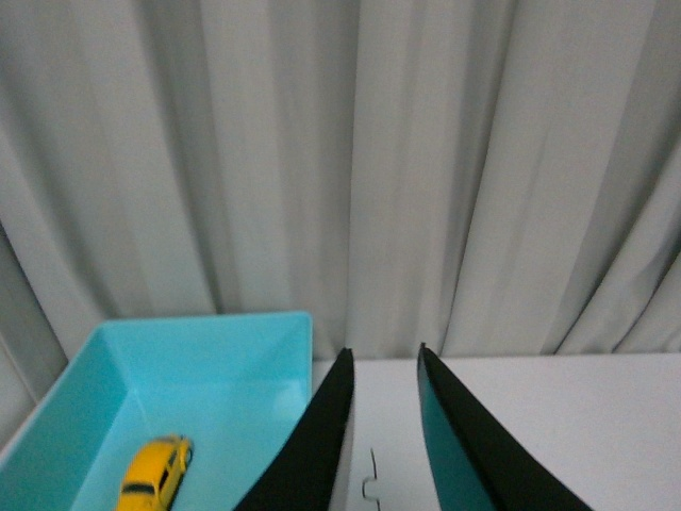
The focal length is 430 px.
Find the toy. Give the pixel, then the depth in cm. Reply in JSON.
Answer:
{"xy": [151, 476], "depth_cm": 38.0}

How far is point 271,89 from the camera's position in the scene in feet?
1.198

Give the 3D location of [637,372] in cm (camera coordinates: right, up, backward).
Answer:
(38.3, -14.2, -54.1)

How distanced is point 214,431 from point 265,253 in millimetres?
204

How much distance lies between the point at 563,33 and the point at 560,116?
0.067 metres

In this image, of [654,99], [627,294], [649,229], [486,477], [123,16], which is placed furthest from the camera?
[627,294]

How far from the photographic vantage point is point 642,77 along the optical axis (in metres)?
0.374

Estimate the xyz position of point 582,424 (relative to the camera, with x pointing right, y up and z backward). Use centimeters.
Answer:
(27.4, -18.4, -47.6)

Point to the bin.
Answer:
[266,351]

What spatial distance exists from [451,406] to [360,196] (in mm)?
348

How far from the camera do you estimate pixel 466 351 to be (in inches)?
21.72

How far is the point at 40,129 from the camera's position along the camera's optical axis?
384mm

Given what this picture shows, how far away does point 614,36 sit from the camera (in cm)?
34.4

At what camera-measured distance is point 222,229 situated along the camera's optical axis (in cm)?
44.8

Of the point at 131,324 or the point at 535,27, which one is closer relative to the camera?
the point at 535,27

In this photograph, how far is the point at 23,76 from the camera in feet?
1.193

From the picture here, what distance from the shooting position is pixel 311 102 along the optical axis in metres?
0.379

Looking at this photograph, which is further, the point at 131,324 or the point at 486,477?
the point at 131,324

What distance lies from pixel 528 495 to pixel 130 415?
0.520 meters
